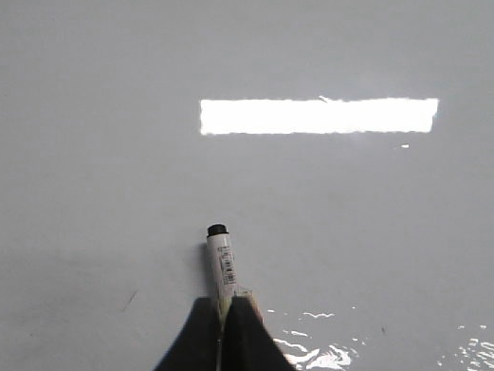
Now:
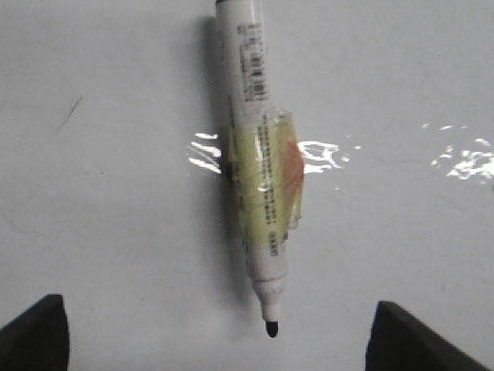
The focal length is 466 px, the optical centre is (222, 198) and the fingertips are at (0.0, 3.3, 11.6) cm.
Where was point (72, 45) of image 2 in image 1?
[132, 263]
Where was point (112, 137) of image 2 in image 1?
[153, 311]
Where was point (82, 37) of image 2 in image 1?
[138, 259]
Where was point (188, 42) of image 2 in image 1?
[194, 257]
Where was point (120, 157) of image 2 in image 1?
[157, 323]
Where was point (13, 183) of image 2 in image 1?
[97, 344]
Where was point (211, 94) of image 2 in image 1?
[207, 284]
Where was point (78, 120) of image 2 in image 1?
[134, 304]
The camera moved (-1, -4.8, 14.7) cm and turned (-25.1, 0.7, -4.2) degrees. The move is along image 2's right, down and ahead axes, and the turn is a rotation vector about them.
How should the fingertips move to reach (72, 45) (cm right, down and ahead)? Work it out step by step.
In image 1: (132, 263)
Lens distortion: small
Corrected for the turn = (132, 263) rotated by (25.1, -0.7, 4.2) degrees = (125, 47)
Parallax in x = 125 - 72 = 53 px
Pixels from centre = 125 - 222 = -97 px
Depth = (focal length · move right - pixels from centre · move ahead) / parallax = (466 · (-1) - (-97) · 14.7) / 53 = (-466 - (-1425.9)) / 53 = 959.9 / 53 = 18.1 cm
Right of the camera = (x - centre x) · depth / focal length = (72 - 222) · 18.1 / 466 = -5.8 cm
Down from the camera = (y - centre y) · depth / focal length = (45 - 198) · 18.1 / 466 = -5.9 cm
Offset = (right, down, depth) - fingertips = (-5.8, -5.9, 18.1) - (0.0, 3.3, 11.6) = (-5.8, -9.2, 6.5) cm
Would closing now pinch that exact spot? no
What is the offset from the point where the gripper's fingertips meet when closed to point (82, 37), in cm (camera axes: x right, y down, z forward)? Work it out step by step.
In image 1: (138, 259)
Lens distortion: small
Corrected for the turn = (138, 259) rotated by (25.1, -0.7, 4.2) degrees = (132, 43)
Parallax in x = 132 - 82 = 50 px
Pixels from centre = 132 - 222 = -90 px
Depth = (focal length · move right - pixels from centre · move ahead) / parallax = (466 · (-1) - (-90) · 14.7) / 50 = (-466 - (-1323)) / 50 = 857 / 50 = 17.1 cm
Right of the camera = (x - centre x) · depth / focal length = (82 - 222) · 17.1 / 466 = -5.1 cm
Down from the camera = (y - centre y) · depth / focal length = (37 - 198) · 17.1 / 466 = -5.9 cm
Offset = (right, down, depth) - fingertips = (-5.1, -5.9, 17.1) - (0.0, 3.3, 11.6) = (-5.1, -9.2, 5.5) cm
Would closing now pinch that exact spot? no
